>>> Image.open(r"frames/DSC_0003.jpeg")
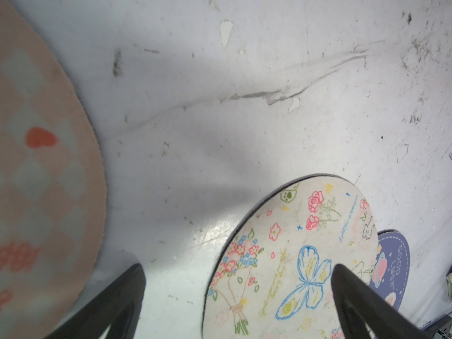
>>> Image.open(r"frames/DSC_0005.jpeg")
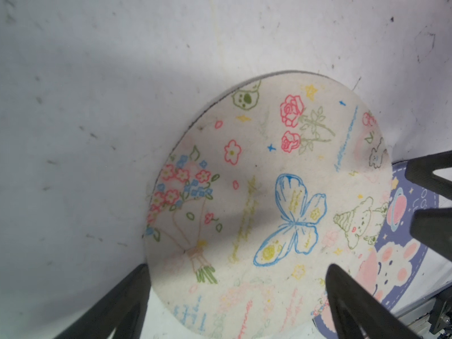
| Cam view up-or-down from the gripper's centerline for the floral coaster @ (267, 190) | Up. |
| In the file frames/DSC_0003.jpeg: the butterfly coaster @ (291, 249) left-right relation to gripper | Right. |
